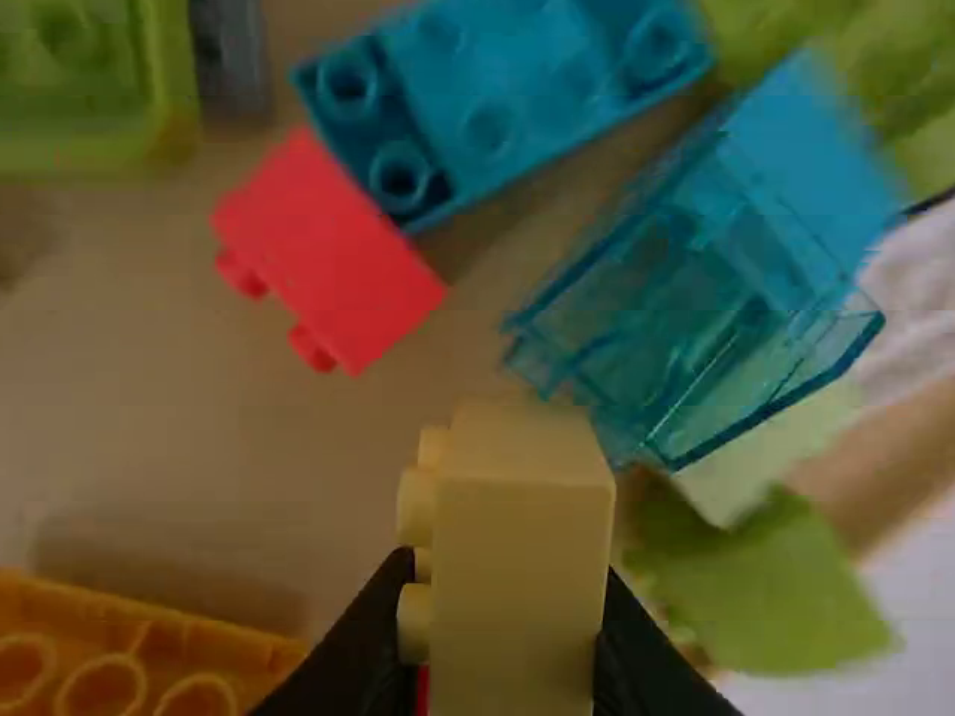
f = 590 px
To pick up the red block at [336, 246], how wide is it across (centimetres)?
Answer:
Somewhere near 1.7 cm.
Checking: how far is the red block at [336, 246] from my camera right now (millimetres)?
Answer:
About 76 mm from the camera.
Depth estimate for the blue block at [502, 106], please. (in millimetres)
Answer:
About 85 mm.
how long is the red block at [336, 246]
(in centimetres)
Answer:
Somewhere around 2.8 cm.
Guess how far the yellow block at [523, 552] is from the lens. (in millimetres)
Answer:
The yellow block at [523, 552] sits about 61 mm away.
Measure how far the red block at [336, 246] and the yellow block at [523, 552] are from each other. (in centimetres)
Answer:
They're about 4.5 cm apart.
